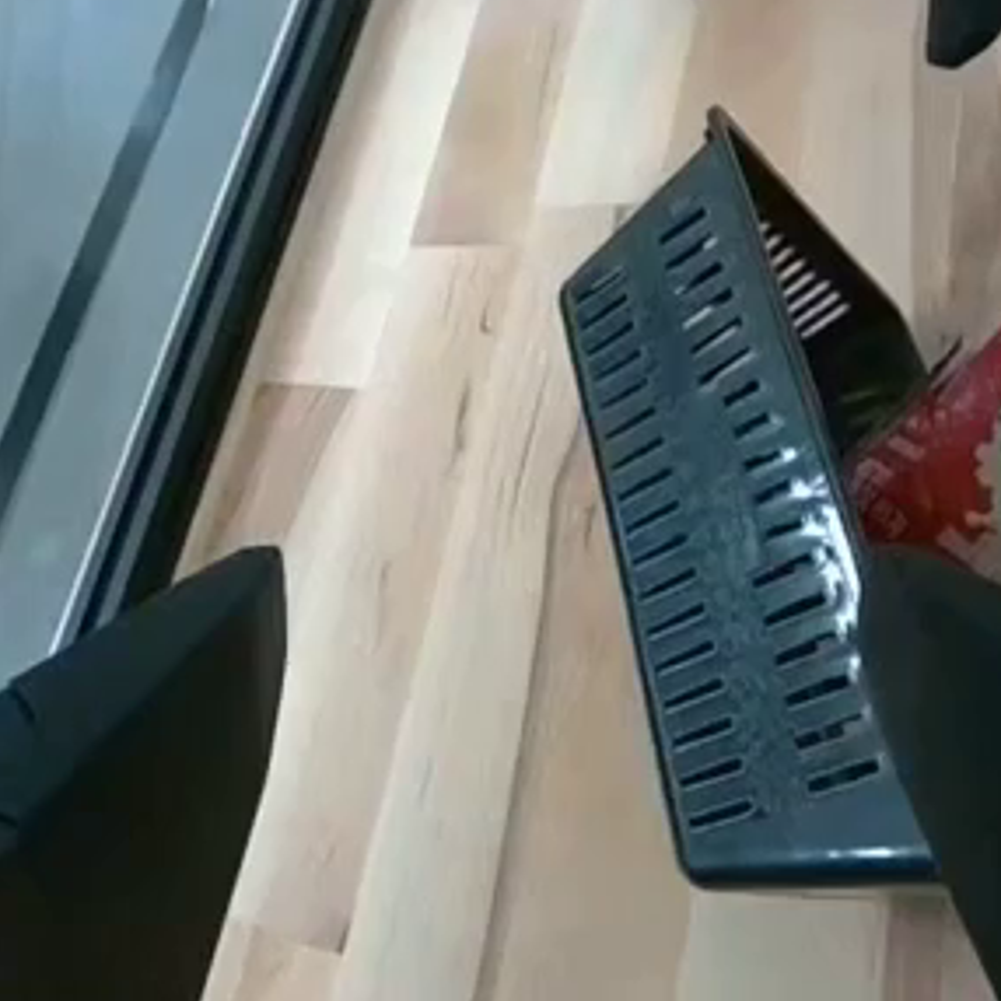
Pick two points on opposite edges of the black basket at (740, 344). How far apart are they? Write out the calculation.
True size ≈ 13.7 cm
Edges: (702, 153), (858, 882)
Apparent size = √((858 − 702)² + (882 − 153)²) = 746 px
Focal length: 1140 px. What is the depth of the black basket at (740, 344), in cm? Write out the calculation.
Depth = focal length × true size / apparent size = 1140 × 13.7 / 746 = 20.9 cm
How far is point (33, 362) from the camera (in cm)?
181.6
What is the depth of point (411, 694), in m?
0.32
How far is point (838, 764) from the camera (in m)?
0.18
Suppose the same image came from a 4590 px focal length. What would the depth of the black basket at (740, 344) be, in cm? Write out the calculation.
Depth = focal length × true size / apparent size = 4590 × 13.7 / 746 = 84.3 cm
